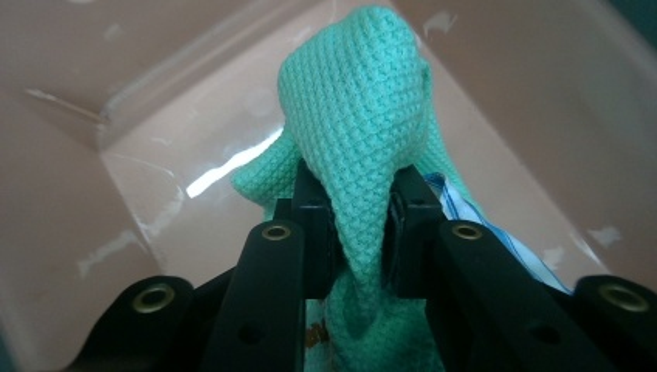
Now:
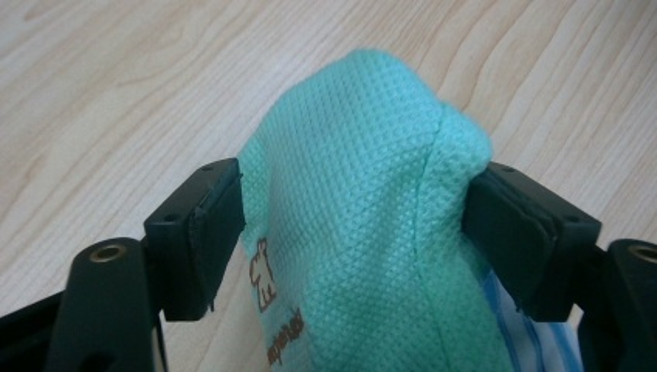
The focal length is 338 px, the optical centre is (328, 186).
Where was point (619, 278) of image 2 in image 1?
on the gripper
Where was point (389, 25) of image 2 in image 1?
out of view
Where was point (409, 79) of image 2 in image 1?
moved
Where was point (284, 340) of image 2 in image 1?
on the gripper
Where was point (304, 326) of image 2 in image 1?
moved
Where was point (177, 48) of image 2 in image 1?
out of view
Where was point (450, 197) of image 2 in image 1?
moved
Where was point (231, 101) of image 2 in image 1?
out of view
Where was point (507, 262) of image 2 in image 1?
on the gripper
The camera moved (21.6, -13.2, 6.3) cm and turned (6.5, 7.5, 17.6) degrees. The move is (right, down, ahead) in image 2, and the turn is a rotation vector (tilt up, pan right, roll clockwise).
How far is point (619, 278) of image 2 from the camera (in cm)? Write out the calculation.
Match in image 1: it moves with the camera, so can't triangulate
Depth by eye ~ 5.8 cm
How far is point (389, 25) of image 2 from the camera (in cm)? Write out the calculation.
Match in image 1: out of view, so can't triangulate
Depth by eye ~ 16.0 cm
